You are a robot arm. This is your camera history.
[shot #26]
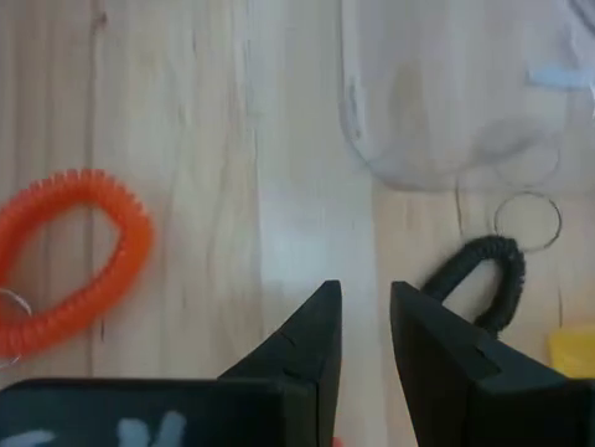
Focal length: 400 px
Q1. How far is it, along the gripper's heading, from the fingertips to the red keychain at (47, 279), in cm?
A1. 1.3 cm.

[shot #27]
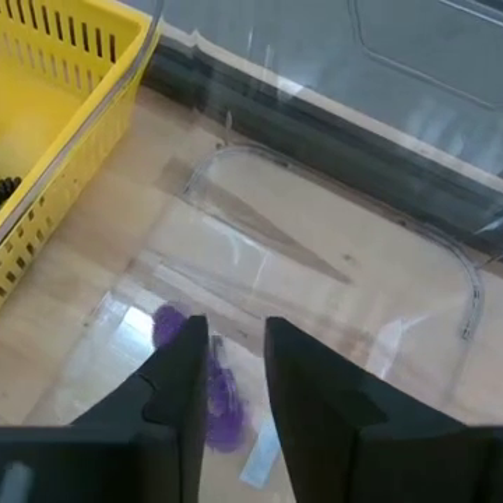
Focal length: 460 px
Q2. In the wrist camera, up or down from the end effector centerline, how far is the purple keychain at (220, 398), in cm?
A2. Down: 6.1 cm.

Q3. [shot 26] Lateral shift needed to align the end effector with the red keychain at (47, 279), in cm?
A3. Left: 9.6 cm.

